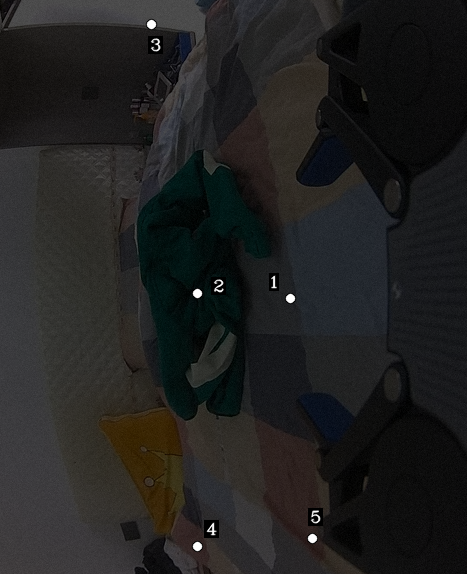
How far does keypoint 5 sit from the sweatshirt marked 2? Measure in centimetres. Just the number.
49.3

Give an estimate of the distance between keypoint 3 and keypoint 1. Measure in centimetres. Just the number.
134.4

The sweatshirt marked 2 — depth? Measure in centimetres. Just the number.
59.5

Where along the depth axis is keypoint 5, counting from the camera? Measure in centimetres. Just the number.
40.9

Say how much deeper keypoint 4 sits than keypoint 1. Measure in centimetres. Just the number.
45.2

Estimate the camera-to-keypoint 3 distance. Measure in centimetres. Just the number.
101.6

